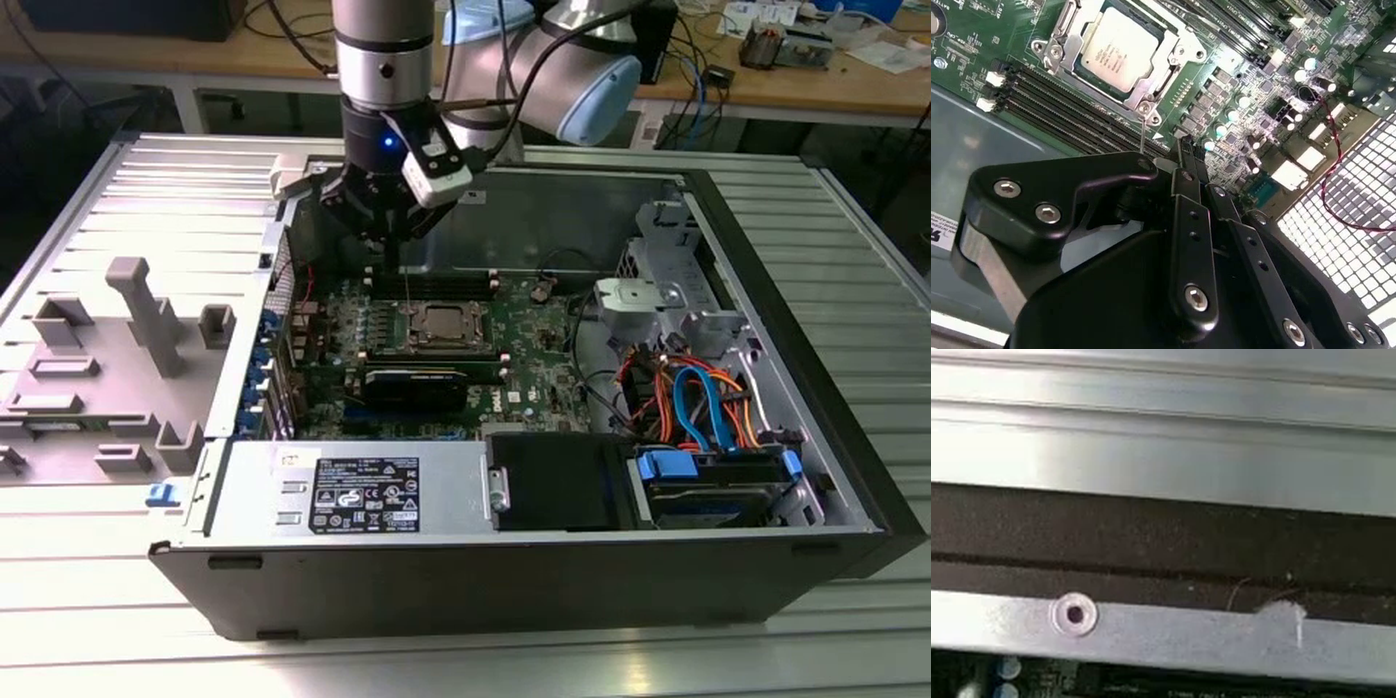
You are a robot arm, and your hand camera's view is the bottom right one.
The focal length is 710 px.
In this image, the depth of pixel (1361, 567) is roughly 3.1 in.
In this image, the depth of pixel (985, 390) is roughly 10.3 in.
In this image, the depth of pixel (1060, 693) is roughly 8.8 in.
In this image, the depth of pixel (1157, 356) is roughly 10.4 in.
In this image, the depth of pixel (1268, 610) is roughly 3.1 in.
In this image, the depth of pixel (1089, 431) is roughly 10.3 in.
